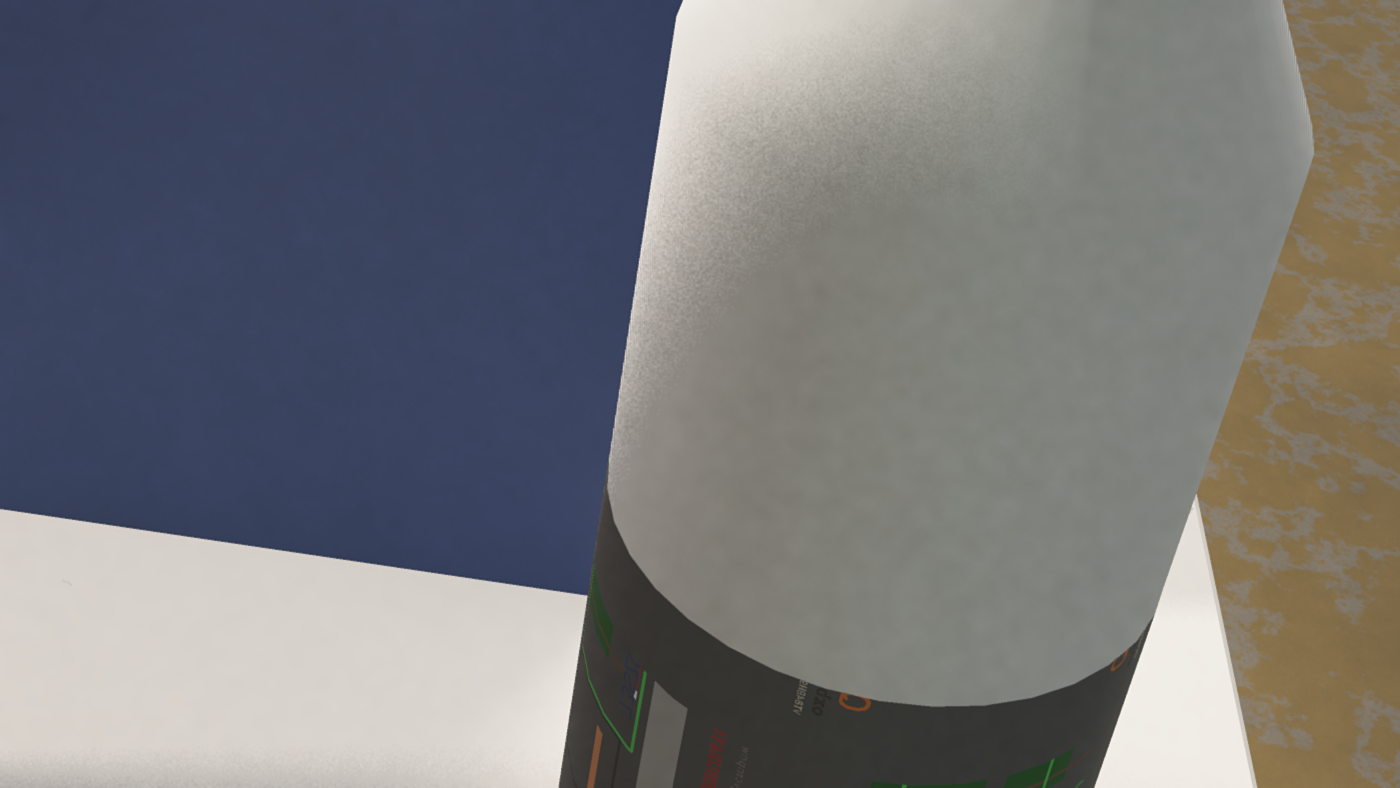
<question>Estimate, in the real 3D scene, the distance from the spot at pixel (x=824, y=439) to the spot at pixel (x=774, y=461). Roughly is fine.</question>
<answer>About 9 mm, straight-line.</answer>
<question>Calculate the distance from the spot at pixel (x=160, y=525) to the spot at pixel (x=787, y=12). Roughly is fine.</question>
<answer>The distance is about 316 mm.</answer>
<question>how about the spot at pixel (x=319, y=124), is it farther than 200 mm from the camera
(Y/N)</question>
<answer>Y</answer>
<question>Estimate the camera's range to the spot at pixel (x=824, y=439). Roughly is fine.</question>
<answer>Depth: 308 mm.</answer>
<question>Is it the spot at pixel (x=274, y=102) or the spot at pixel (x=774, y=461) that's farther from the camera?</question>
<answer>That's the spot at pixel (x=274, y=102).</answer>
